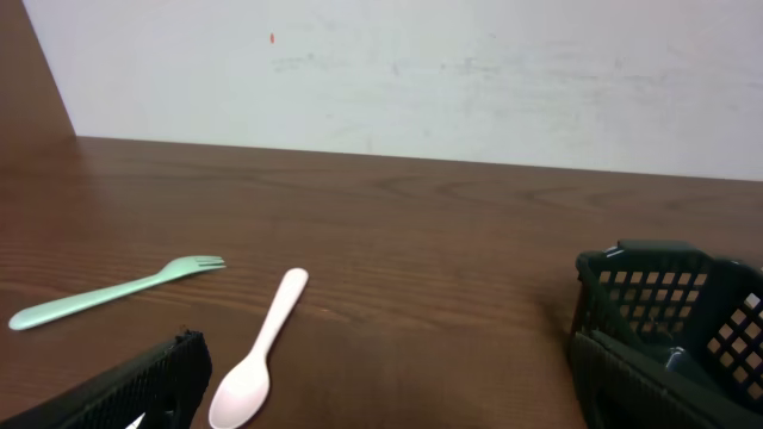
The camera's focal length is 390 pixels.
How far must I translate sideways so my jaws align with the white spoon at pixel <244, 386>? -> I'd say 95 millimetres to the left.
Up or down, and how much, to bring the fingers in line with the white spoon at pixel <244, 386> in the wrist camera picture? -> Offset is 150 millimetres down.
Compared with the jaws, is the fork at pixel <43, 314> on the left or the right? -> Should be left.
Along the viewing direction, how far away is the fork at pixel <43, 314>? -> I'd estimate 308 millimetres.
Is the dark basket at pixel <669, 298> right of the gripper or left of it? -> Looks like right.
Tell me the along-axis distance from the gripper's tips to the dark basket at pixel <669, 298>. -> The dark basket at pixel <669, 298> is 163 millimetres ahead.
